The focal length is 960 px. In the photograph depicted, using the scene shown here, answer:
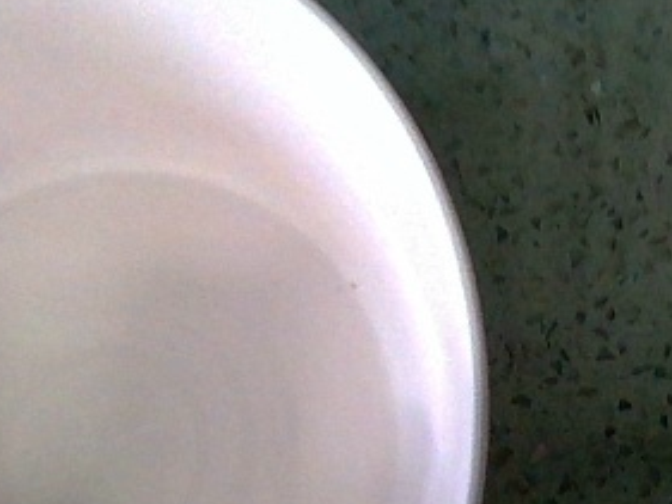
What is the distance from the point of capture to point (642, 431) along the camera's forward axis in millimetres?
123

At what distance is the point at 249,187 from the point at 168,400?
32 mm

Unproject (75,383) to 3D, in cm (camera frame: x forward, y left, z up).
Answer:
(13.8, 3.6, -1.8)

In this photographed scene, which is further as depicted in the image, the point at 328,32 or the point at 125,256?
the point at 125,256

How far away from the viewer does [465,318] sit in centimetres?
8.9

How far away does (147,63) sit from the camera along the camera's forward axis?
0.13 metres

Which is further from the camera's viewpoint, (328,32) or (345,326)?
(345,326)

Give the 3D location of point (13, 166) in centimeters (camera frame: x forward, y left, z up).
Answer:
(15.0, 4.6, 1.2)

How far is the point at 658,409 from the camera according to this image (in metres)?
0.12

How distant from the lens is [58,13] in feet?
0.43

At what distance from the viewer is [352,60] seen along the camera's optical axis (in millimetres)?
102

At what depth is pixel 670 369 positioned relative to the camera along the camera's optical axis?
0.409 ft

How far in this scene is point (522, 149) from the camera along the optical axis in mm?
139

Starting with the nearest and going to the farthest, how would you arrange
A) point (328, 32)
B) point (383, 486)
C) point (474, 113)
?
1. point (328, 32)
2. point (383, 486)
3. point (474, 113)

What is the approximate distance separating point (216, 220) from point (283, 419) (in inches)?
1.20

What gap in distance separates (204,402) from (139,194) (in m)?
0.03

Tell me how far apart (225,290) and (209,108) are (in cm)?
2.4

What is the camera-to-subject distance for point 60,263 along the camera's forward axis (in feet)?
0.47

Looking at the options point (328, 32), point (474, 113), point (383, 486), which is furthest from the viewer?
point (474, 113)

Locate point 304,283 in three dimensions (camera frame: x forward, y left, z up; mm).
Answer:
(134, 4, -4)
